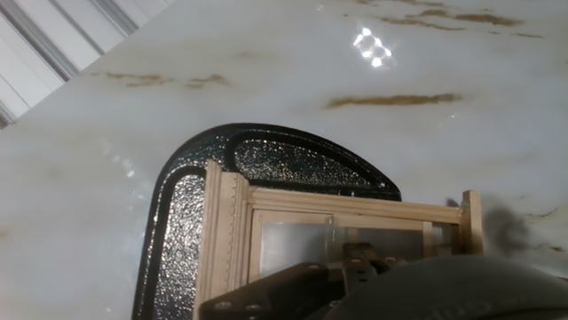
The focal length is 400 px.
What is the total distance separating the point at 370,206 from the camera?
217mm

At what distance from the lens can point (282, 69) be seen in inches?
10.13

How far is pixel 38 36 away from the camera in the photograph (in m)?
0.25

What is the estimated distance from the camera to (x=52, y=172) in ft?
0.75

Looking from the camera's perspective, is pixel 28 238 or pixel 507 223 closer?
pixel 28 238

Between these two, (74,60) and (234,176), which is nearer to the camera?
(234,176)

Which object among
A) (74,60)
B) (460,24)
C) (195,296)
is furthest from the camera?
(460,24)

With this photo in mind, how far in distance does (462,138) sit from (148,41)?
0.687 feet

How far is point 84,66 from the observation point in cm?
24.5

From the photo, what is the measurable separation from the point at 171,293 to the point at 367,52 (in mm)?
190

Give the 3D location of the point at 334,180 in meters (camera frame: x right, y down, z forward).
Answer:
(0.026, 0.011, 0.230)

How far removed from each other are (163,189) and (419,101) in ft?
0.55

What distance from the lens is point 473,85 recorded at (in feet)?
0.89

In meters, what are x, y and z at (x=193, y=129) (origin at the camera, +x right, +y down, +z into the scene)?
(-0.058, -0.019, 0.243)

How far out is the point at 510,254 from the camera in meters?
0.25

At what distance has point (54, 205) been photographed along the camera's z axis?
0.742 feet

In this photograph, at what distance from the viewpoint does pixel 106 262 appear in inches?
8.80

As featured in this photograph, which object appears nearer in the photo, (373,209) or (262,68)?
(373,209)

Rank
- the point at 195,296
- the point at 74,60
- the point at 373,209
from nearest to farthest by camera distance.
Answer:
the point at 195,296 < the point at 373,209 < the point at 74,60

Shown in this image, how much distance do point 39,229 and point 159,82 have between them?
0.11m

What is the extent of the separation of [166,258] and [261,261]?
0.167 feet

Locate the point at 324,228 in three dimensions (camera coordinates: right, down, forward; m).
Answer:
(0.020, 0.038, 0.223)

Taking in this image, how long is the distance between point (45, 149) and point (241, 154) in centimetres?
11.3
